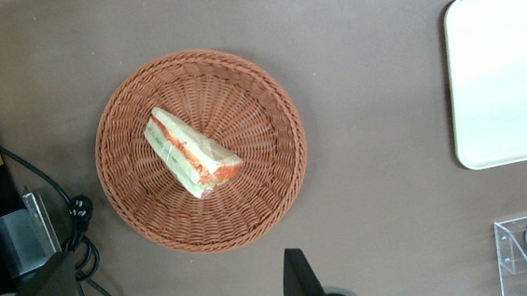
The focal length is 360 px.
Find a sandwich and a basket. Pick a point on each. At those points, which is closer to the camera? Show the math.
Sandwich: at (191, 152), depth ≈ 45.4 cm
Basket: at (248, 206), depth ≈ 55.1 cm
Depths: 45.4 < 55.1
Answer: sandwich
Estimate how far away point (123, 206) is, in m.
0.515
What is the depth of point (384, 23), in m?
0.530
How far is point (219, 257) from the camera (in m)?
0.588
